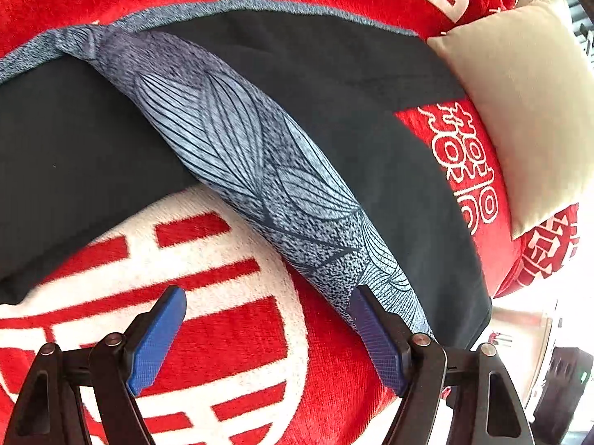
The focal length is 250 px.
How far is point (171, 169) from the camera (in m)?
0.138
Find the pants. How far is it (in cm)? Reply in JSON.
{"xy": [307, 112], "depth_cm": 16.1}
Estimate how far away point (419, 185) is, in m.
0.182
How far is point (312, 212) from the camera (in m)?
0.149
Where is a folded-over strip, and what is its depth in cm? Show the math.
Pixel: (266, 169)
Edge pixels: (225, 201), (297, 124)
Span in pixels = sqrt((297 - 225)^2 + (201 - 124)^2) = 105 px
Physical span ≈ 6.6 cm
Distance from the camera = focal length * physical span / span in pixels = 250 * 6.6 / 105 = 15.7 cm
